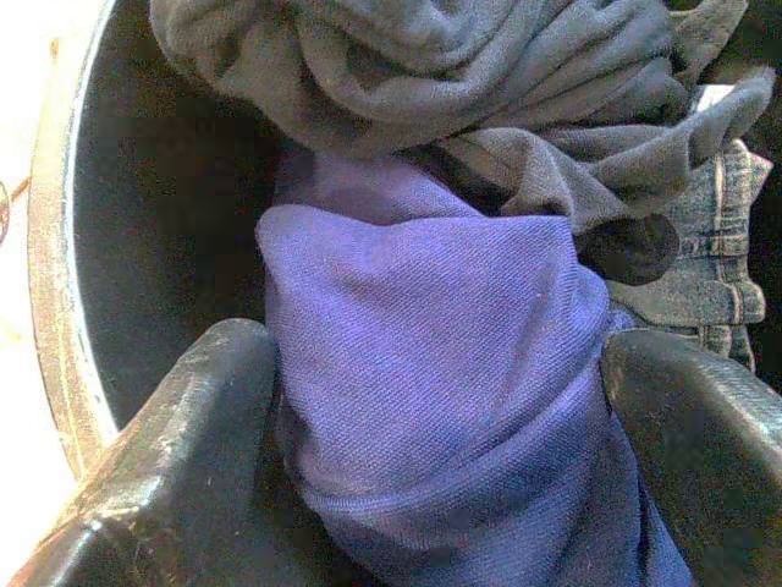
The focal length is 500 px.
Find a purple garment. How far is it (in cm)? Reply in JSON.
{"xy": [455, 445], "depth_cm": 8.5}
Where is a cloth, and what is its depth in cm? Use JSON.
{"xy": [706, 299], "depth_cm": 25.1}
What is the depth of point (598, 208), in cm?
14.0
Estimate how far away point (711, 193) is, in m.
0.24
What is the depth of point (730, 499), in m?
0.07
